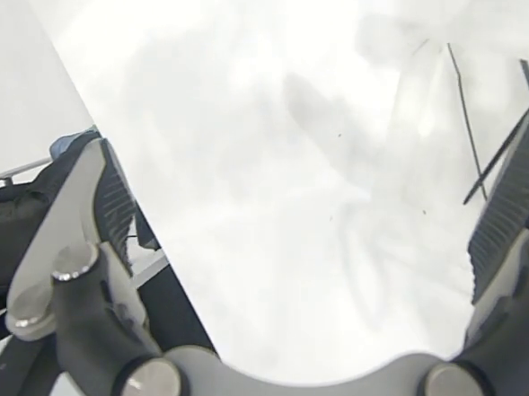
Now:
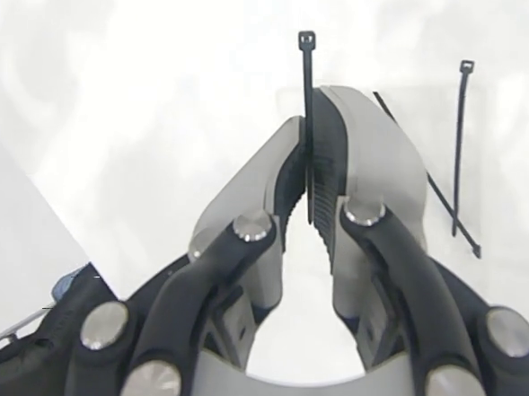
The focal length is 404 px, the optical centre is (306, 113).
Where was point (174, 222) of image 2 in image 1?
[212, 134]
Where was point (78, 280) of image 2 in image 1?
[77, 144]
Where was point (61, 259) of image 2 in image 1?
[65, 118]
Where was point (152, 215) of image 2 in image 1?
[185, 119]
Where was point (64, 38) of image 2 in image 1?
out of view
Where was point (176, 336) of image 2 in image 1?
on the gripper
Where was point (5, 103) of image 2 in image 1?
out of view
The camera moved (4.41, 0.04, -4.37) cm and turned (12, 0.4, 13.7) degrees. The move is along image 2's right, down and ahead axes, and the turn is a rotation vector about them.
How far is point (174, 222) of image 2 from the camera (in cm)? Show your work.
In image 1: (212, 134)
Lens distortion: small
With the camera's turn undone = (212, 134) rotated by (-12, -0.4, -13.7) degrees = (224, 244)
Shift in x = 224 - 174 = 50 px
Pixels from centre = 224 - 306 = -82 px
Depth = (focal length * move right - pixels from centre * move ahead) / shift = (404 * 4.41 - (-82) * (-4.37)) / 50 = (1781.64 - 358.34) / 50 = 1423.3 / 50 = 28.5 cm
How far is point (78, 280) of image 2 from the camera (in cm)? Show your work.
In image 1: (77, 144)
Lens distortion: small
With the camera's turn undone = (77, 144) rotated by (-12, -0.4, -13.7) degrees = (86, 289)
Shift in y = 289 - 280 = 9 px, too small to triangulate
Estimated depth: about 96.6 cm
